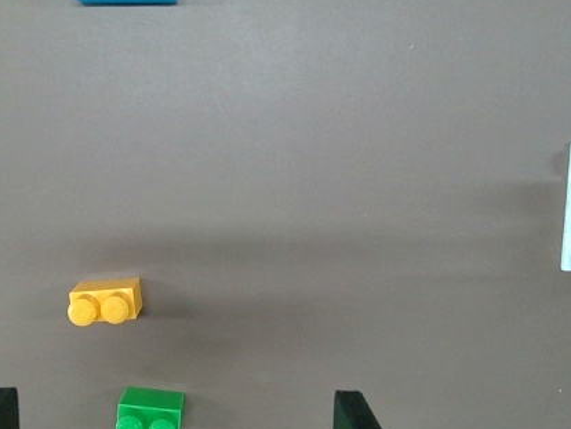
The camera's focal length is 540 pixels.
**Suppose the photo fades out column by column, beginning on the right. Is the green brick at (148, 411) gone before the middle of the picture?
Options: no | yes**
no

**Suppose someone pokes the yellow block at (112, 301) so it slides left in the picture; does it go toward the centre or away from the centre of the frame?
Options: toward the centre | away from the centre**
away from the centre

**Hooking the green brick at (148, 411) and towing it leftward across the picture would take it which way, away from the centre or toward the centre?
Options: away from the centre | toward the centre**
away from the centre

